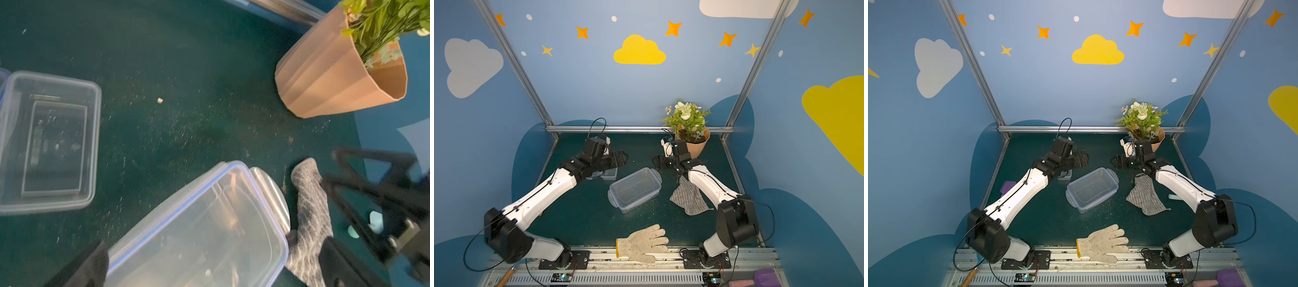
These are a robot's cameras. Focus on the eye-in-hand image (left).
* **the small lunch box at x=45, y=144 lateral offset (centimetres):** left 20.2
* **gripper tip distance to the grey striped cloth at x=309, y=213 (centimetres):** 35.2
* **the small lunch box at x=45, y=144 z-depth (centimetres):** 25.3
